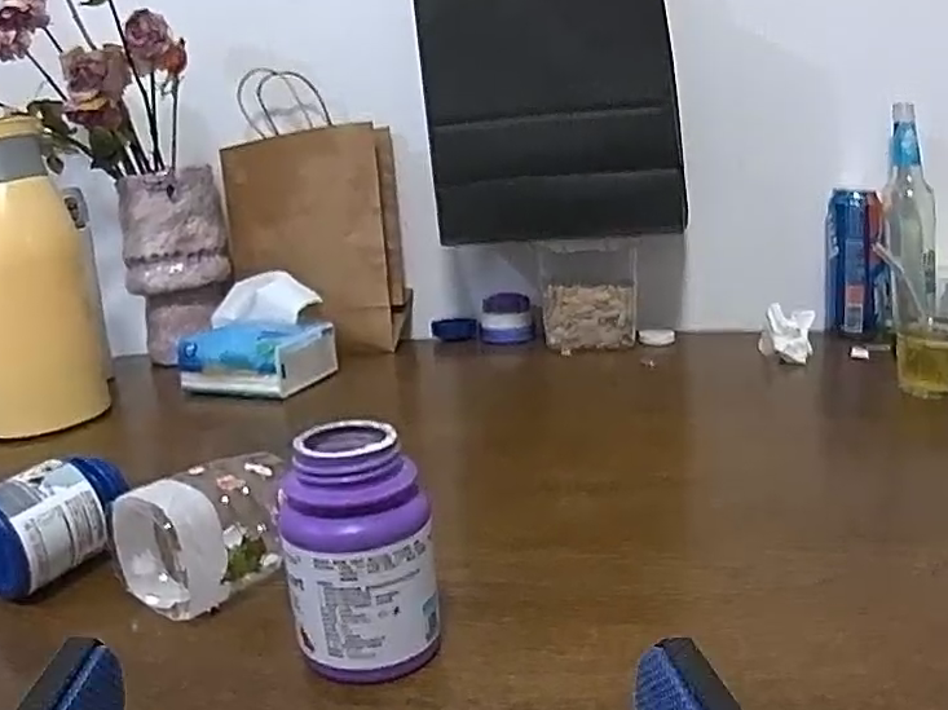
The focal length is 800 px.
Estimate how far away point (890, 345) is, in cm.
70.9
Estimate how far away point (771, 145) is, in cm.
76.3
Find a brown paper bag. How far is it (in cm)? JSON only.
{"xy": [309, 195], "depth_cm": 87.7}
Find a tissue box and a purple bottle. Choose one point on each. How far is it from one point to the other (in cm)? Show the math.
Tissue box: at (251, 360), depth: about 74.2 cm
Purple bottle: at (352, 506), depth: about 29.7 cm
Offset in the image plane: about 14.4 cm
Depth offset = 74.2 - 29.7 = 44.5 cm
Total distance = sqrt(offset in the image plane^2 + depth offset^2) = sqrt(14.4^2 + 44.5^2) = 46.8 cm
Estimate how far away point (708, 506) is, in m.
0.44
